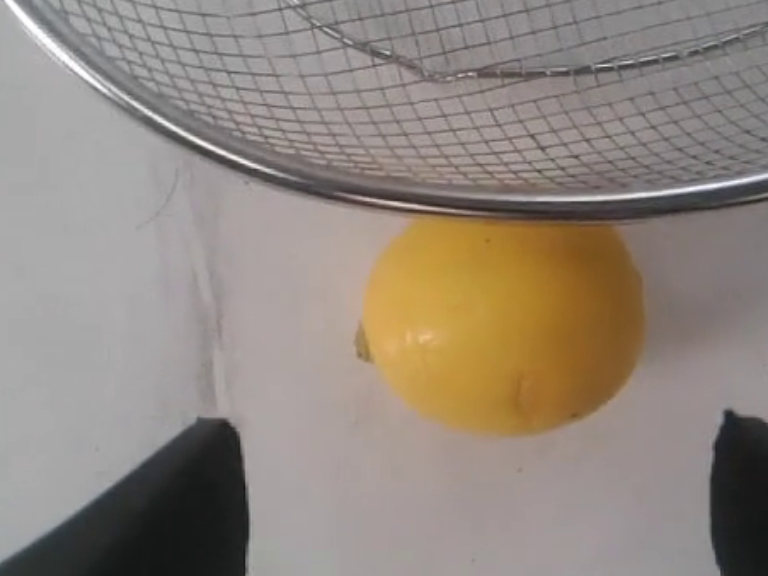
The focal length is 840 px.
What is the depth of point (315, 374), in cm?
21.8
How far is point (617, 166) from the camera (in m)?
0.23
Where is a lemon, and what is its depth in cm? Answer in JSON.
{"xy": [503, 329], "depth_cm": 17.1}
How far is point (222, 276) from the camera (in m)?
0.22
